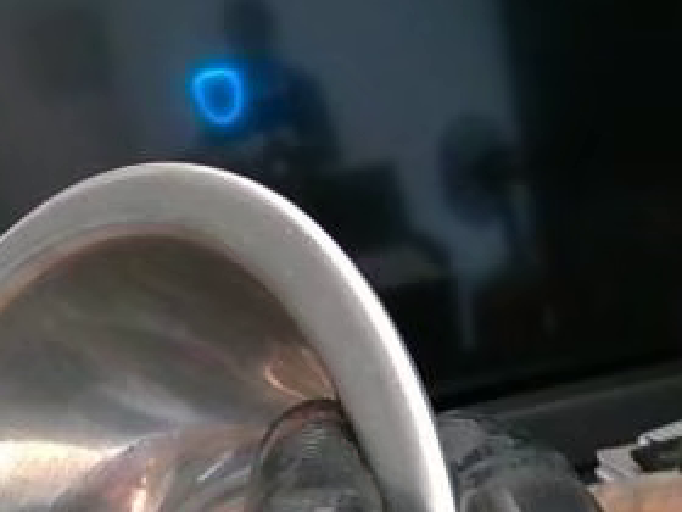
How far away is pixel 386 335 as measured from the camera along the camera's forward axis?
87 millimetres

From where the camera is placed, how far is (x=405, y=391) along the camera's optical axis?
0.082m

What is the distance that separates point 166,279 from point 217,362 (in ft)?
0.064

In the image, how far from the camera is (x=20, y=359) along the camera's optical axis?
151 mm

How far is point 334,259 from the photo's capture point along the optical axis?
3.75 inches

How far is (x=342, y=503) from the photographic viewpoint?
0.071m

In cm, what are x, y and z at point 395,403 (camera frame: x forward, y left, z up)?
(8.1, -0.4, -1.2)

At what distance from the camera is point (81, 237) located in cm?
13.4

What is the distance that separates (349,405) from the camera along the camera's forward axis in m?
0.084

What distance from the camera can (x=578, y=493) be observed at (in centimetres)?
7.5

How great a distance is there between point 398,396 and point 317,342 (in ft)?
0.040

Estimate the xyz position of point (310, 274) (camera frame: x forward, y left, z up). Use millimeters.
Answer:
(95, 3, -2)

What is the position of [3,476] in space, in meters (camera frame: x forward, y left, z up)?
(0.156, 0.056, -0.036)

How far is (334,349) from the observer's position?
0.291ft
